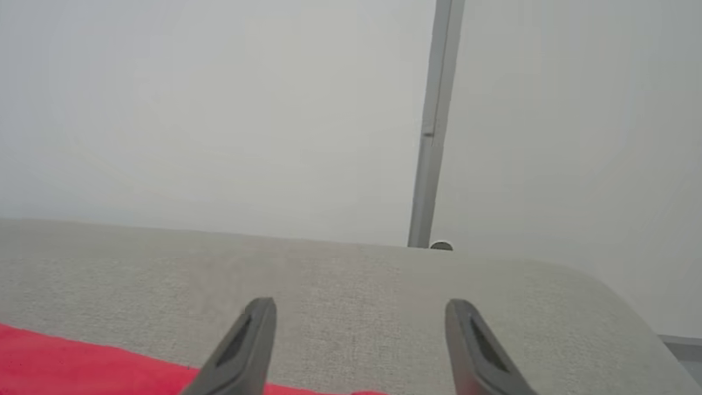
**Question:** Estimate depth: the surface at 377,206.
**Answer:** Somewhere near 69.9 cm.

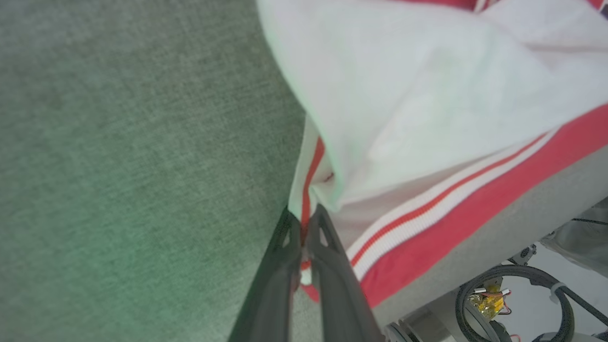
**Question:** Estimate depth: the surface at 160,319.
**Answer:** Somewhere near 11.1 cm.

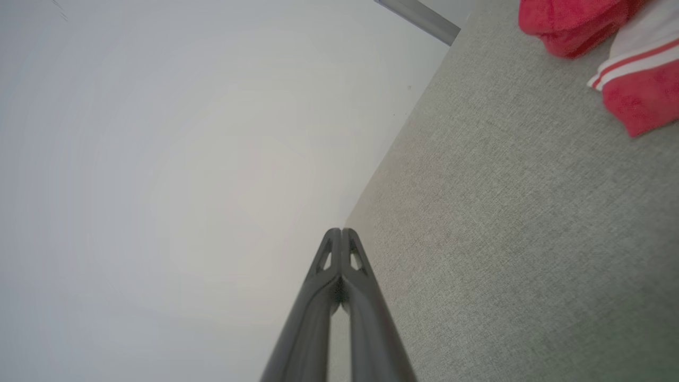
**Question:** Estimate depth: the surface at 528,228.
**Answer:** Somewhere near 15.5 cm.

